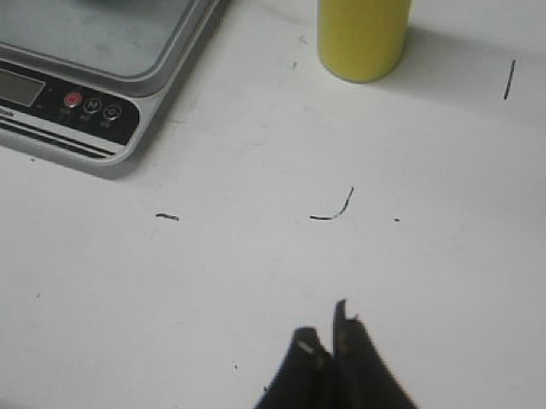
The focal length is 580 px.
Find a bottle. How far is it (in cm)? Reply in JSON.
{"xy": [365, 5], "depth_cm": 37.5}
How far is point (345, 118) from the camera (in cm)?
41.3
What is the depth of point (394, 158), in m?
0.398
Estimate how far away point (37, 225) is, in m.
0.373
